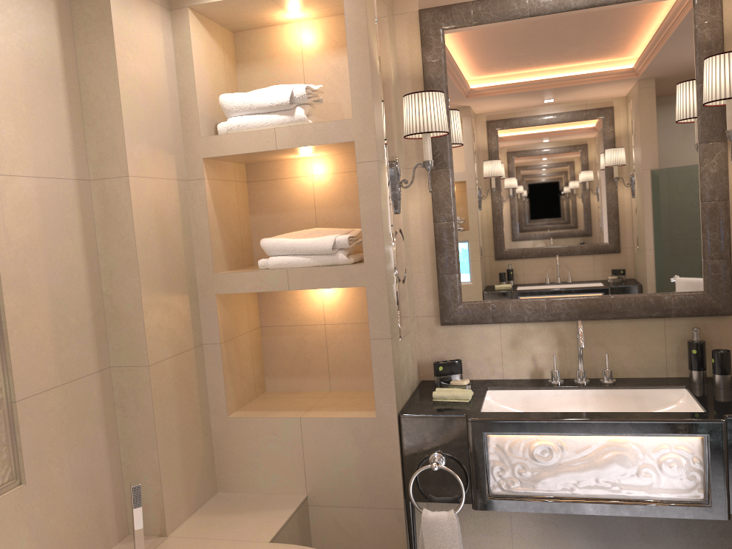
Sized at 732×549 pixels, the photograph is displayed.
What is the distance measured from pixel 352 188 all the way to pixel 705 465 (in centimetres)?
164

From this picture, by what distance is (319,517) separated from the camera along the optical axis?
252 cm

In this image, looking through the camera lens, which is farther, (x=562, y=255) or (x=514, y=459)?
(x=562, y=255)

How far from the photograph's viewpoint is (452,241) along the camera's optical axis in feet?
9.01

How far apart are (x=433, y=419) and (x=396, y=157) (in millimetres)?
1006

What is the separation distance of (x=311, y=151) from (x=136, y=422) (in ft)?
3.88

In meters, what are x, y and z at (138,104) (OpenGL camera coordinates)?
(-0.78, 0.58, -2.25)

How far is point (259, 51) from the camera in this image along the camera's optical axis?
9.15 feet

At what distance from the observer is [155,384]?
225 cm

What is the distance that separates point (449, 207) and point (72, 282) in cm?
147

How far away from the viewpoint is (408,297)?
2.71 metres

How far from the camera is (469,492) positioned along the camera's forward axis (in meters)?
2.36

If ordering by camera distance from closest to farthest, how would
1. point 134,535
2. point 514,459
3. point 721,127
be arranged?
point 134,535 → point 514,459 → point 721,127

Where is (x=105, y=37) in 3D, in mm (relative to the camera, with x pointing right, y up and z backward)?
(-852, 774, -2140)

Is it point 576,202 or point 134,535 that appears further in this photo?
point 576,202

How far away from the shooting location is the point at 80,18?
2157 millimetres

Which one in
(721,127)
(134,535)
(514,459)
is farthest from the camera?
(721,127)

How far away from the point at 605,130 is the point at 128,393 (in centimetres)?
203

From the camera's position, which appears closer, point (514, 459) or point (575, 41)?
point (514, 459)

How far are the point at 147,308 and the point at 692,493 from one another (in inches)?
75.1

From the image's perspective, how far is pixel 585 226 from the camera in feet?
8.60

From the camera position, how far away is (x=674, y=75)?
2.48 meters

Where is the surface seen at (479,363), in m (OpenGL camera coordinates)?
(0.49, -0.38, -2.80)
